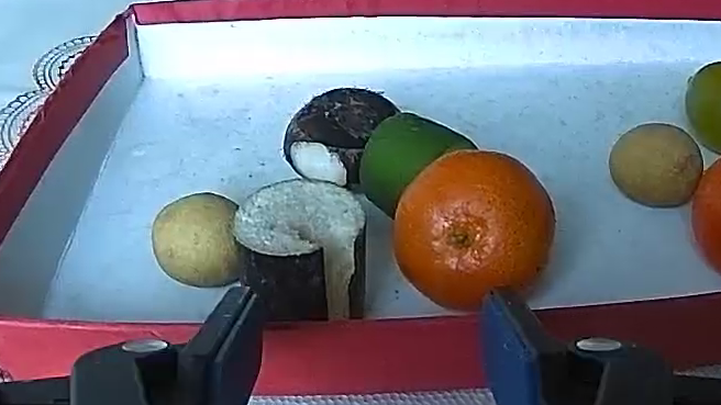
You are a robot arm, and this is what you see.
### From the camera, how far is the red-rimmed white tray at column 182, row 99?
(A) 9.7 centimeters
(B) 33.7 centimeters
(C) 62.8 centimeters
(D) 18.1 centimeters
(B)

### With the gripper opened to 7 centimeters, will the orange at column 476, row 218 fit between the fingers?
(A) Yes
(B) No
(A)

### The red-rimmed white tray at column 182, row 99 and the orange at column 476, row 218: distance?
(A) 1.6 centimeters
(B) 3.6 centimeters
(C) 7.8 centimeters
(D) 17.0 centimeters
(D)

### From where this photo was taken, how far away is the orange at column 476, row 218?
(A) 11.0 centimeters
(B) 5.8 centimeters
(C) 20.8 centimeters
(C)

